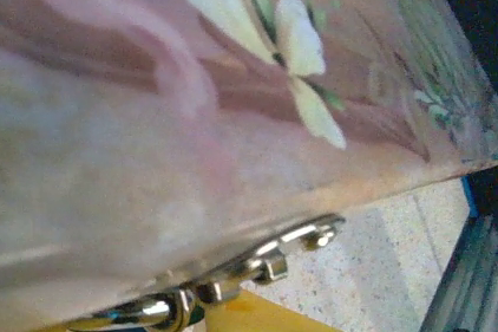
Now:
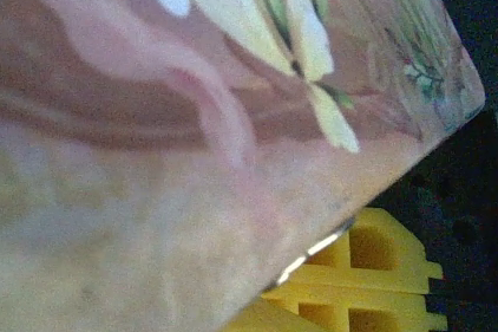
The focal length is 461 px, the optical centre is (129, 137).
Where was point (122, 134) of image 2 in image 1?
moved
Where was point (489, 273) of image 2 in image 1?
out of view
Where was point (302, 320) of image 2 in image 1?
moved
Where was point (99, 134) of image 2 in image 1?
moved
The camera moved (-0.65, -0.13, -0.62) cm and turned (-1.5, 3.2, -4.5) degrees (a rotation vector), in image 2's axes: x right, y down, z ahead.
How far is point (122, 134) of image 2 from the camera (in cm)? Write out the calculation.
Same point in image 1: it moved, so can't triangulate
Estimated depth ≈ 6.2 cm
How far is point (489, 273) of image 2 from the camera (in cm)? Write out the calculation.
Same point in image 1: out of view, so can't triangulate
Estimated depth ≈ 10.4 cm
